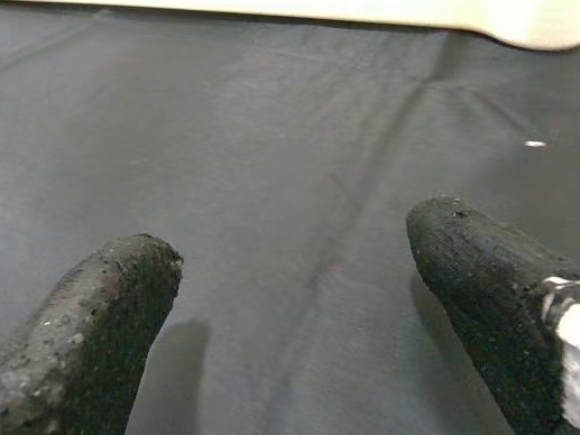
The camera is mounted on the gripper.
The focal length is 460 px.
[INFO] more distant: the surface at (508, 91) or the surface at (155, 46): surface at (155, 46)
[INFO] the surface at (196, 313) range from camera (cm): 13.0
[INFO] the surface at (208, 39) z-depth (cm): 23.7
